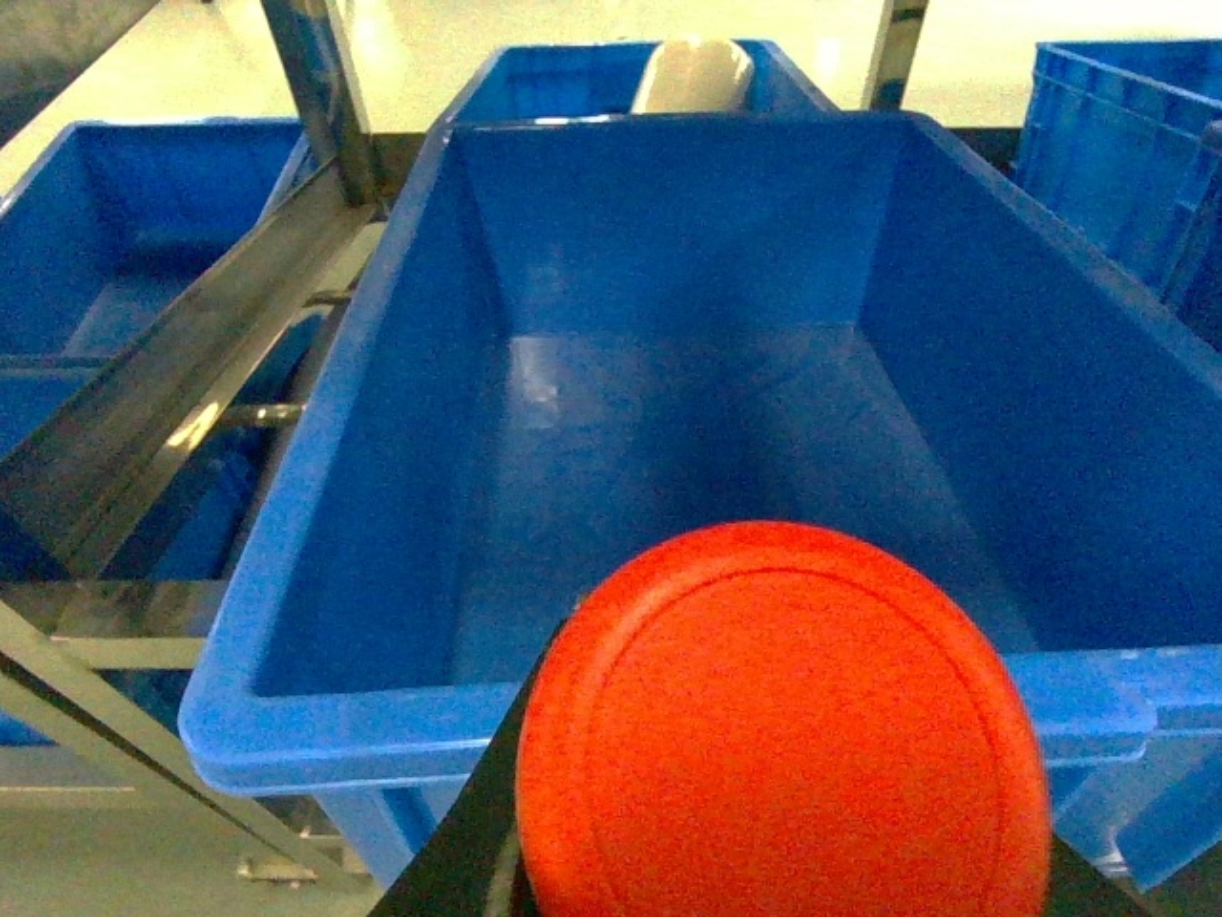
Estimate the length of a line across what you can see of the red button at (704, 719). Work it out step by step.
True span ≈ 4.1 cm
Endpoints: (524, 719), (1028, 719)
Apparent span = 1028 - 524 = 504 px
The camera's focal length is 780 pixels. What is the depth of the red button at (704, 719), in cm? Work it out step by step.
Distance from the camera = focal length · true span / apparent span = 780 · 4.1 / 504 = 6.3 cm
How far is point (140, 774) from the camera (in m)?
0.613
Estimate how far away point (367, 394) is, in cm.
30.3
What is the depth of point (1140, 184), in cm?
72.9
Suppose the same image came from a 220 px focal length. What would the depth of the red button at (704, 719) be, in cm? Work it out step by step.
Distance from the camera = focal length · true span / apparent span = 220 · 4.1 / 504 = 1.8 cm
